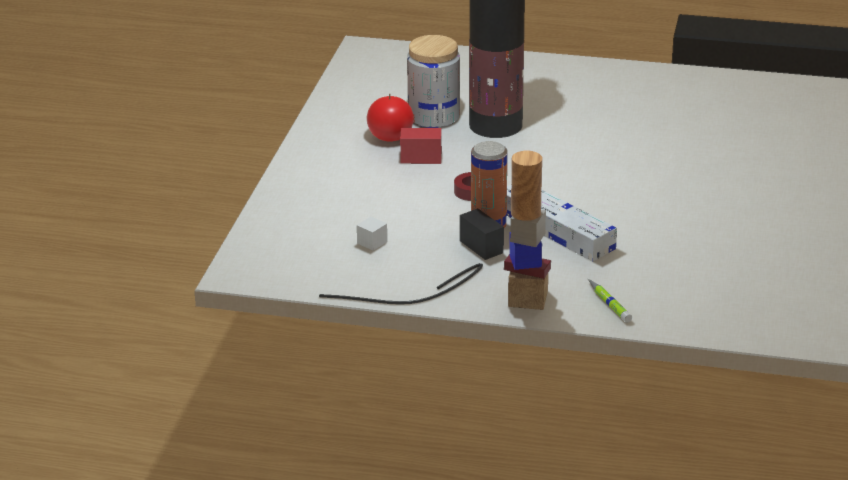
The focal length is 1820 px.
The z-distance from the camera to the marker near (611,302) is 8.3 feet.
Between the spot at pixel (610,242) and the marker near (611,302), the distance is 0.5 feet.
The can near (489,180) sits 8.7 feet from the camera.
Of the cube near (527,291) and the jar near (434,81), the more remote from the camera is the jar.
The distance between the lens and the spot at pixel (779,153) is 9.5 feet.
